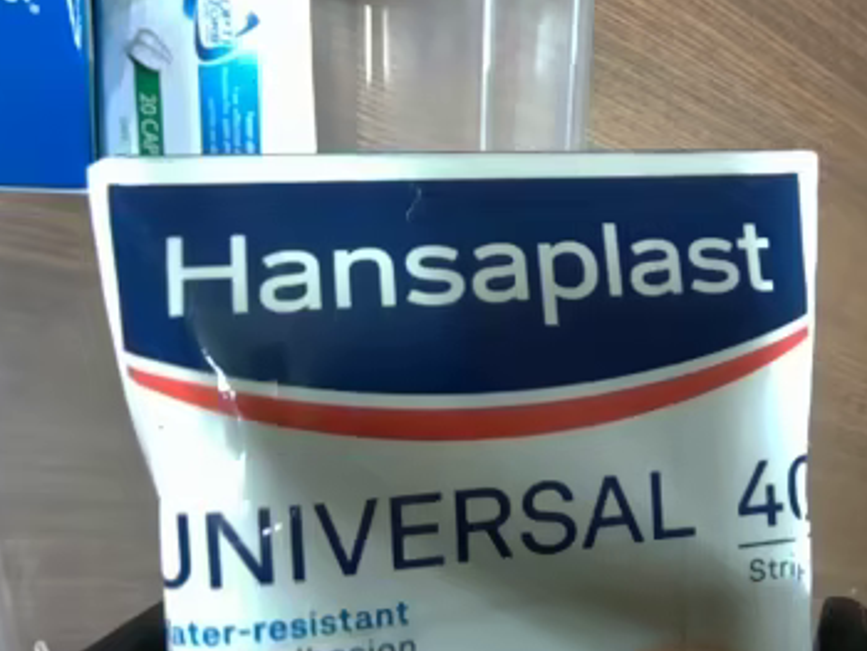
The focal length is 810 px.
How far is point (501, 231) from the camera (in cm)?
7.3
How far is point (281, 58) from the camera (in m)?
0.195
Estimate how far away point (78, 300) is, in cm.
21.9
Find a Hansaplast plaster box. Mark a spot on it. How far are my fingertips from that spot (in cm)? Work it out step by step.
Where the fingertips would meet: pixel (508, 638), depth: about 9.5 cm
Hansaplast plaster box: pixel (464, 476), depth: about 7.3 cm
Ahead = object depth - fingertip depth = 7.3 - 9.5 = -2.2 cm
Right of the fingertips: about -0.4 cm
Down from the fingertips: about -2.3 cm
Total distance = sqrt(ahead^2 + right^2 + down^2) = sqrt((-2.2)^2 + (-0.4)^2 + (-2.3)^2) = 3.2 cm
